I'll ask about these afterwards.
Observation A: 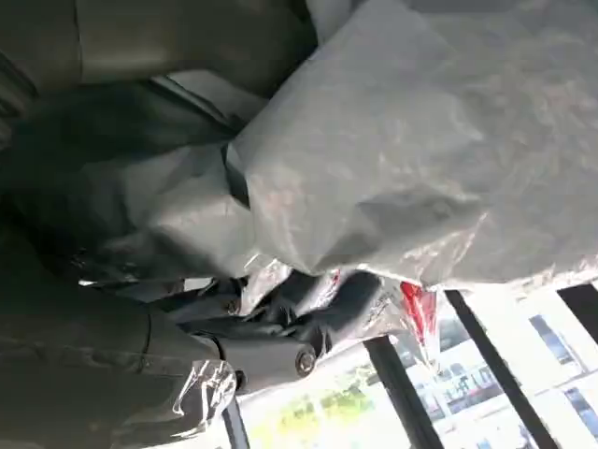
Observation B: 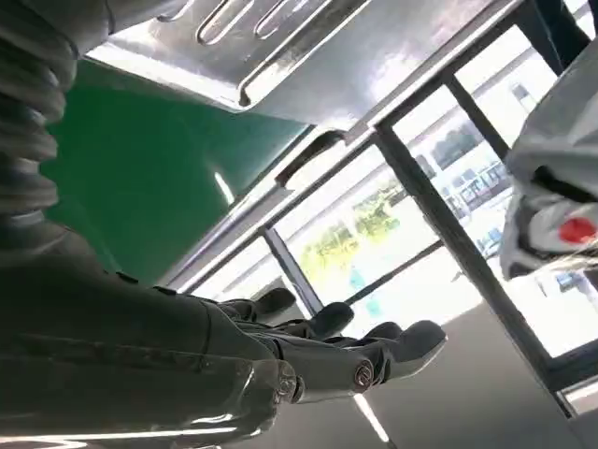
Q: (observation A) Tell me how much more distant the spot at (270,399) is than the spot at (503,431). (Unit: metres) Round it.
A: 0.9 meters.
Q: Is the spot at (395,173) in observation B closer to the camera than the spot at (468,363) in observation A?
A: No.
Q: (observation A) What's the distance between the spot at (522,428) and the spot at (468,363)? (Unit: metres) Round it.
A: 0.5 meters.
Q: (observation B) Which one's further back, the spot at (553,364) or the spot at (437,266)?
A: The spot at (437,266).
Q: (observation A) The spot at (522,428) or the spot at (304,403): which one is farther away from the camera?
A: The spot at (304,403).
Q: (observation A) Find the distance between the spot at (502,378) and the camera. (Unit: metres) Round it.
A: 3.0 meters.
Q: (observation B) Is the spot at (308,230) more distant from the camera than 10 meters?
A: No.
